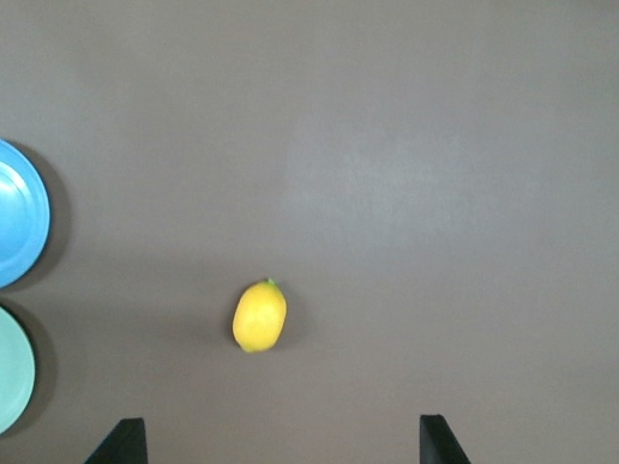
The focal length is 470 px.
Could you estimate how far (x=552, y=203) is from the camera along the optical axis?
61.2 centimetres

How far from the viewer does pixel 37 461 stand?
0.600 m

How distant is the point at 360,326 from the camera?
60.9 centimetres

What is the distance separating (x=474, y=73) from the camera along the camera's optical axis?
60.5 centimetres

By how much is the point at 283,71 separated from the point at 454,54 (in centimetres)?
22.0

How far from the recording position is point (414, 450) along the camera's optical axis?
614 millimetres

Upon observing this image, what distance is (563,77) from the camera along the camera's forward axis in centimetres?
60.8

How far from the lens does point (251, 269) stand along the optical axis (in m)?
0.604

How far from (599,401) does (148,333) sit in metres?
0.619

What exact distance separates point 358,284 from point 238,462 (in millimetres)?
288

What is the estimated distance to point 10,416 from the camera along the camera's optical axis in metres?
0.578

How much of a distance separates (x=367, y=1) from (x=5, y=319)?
60.9 cm

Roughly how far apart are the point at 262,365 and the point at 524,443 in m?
0.377

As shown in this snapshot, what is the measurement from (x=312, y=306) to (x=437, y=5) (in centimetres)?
41.9

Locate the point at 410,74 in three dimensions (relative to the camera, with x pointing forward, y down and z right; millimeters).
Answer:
(603, -201, 130)

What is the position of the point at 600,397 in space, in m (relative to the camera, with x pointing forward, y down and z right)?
(0.620, 0.229, 0.401)

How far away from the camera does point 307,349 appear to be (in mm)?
608

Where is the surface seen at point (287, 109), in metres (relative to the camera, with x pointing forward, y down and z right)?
(0.600, -0.155, -0.028)
